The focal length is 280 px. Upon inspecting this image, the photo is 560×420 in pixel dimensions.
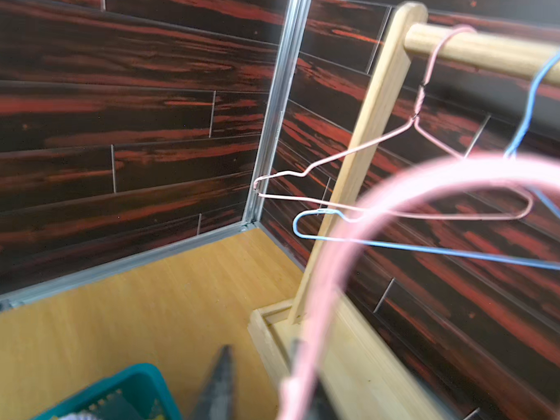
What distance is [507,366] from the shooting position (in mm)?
514

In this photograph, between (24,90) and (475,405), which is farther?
(475,405)

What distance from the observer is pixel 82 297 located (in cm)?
55.7

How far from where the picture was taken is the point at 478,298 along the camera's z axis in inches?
20.55

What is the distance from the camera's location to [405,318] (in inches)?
25.04

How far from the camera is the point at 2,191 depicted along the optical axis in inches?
18.15

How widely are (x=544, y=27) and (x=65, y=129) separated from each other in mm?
757

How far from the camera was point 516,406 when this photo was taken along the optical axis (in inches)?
20.43

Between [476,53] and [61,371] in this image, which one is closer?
[476,53]

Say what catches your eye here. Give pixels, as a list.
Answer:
- pink hanger (477,172)

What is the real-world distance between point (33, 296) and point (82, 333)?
6.64 inches

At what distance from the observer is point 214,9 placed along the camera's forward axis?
1.783ft

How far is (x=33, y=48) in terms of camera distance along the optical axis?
394mm

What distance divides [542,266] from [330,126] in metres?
0.437

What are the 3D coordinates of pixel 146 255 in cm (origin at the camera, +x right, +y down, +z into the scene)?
(-36.4, 11.3, 72.8)

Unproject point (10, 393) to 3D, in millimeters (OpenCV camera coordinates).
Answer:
(-421, 267, 409)

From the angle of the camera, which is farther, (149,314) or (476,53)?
(149,314)

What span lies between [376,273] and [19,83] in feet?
2.486
